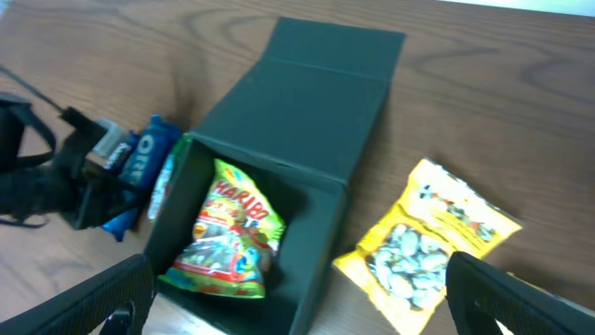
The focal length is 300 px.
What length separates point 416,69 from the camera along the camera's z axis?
402 mm

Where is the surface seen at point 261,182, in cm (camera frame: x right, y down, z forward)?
(-4.5, 2.3, 41.0)

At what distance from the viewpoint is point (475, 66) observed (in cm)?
38.2

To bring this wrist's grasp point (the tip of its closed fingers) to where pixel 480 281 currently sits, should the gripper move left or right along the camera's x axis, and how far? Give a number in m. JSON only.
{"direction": "right", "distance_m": 0.047}

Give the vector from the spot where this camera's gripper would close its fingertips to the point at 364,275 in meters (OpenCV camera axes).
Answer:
(0.077, 0.085, 0.234)

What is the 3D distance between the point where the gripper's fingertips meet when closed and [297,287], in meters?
0.289

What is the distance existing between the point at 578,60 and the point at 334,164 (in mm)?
318

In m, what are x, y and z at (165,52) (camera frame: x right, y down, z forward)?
(-0.227, -0.200, 0.528)

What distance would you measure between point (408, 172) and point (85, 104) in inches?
22.22

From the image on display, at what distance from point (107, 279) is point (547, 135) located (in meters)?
0.431

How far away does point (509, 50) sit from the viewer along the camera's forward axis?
14.79 inches

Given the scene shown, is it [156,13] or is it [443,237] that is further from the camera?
[156,13]

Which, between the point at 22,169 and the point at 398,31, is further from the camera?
the point at 398,31

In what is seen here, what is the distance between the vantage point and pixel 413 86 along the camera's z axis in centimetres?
39.6

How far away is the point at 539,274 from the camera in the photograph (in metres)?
0.309

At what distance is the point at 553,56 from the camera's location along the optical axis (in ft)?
1.182

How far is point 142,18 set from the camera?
0.568 m

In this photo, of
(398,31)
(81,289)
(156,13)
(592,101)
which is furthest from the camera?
(156,13)

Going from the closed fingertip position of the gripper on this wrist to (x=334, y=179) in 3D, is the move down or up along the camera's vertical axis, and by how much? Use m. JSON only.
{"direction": "up", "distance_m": 0.022}

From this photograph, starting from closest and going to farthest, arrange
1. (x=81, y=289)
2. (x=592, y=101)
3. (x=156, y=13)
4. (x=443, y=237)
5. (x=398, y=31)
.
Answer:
(x=81, y=289) → (x=443, y=237) → (x=592, y=101) → (x=398, y=31) → (x=156, y=13)

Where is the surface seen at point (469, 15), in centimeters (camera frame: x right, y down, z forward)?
(23.4, -20.3, 40.2)

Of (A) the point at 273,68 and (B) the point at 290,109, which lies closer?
(B) the point at 290,109

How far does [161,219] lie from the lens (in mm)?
359

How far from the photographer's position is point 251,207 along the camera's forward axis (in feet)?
1.257

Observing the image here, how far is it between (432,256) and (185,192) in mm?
298

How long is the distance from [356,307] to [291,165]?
0.181 meters

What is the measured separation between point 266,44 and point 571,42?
39.7cm
